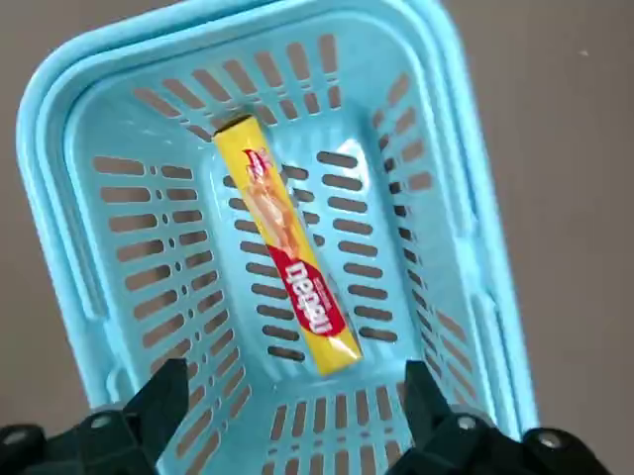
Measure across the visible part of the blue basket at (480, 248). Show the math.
True size ~ 23.6 cm
Opposite edges: (54, 288), (494, 191)
Size in the image = sqrt((494 - 54)**2 + (288 - 191)**2) = 451 px
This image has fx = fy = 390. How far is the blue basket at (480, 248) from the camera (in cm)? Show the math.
Depth = focal length * true size / size in the image = 390 * 23.6 / 451 = 20.4 cm
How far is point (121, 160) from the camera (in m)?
0.257
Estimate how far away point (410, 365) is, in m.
0.134
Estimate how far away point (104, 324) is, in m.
0.221
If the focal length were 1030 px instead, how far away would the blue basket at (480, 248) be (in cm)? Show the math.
Depth = focal length * true size / size in the image = 1030 * 23.6 / 451 = 53.9 cm
